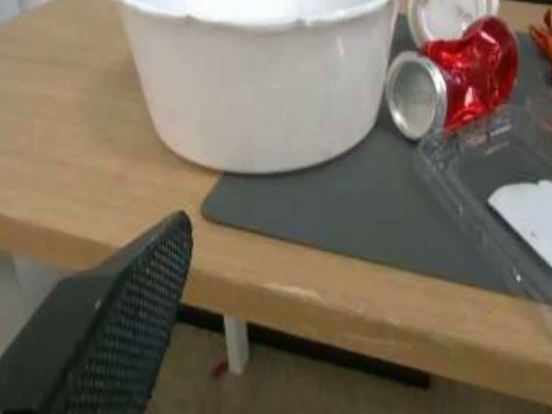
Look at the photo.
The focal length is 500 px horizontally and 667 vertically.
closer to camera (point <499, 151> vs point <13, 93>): point <499, 151>
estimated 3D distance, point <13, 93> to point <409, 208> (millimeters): 358
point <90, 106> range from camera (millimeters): 451
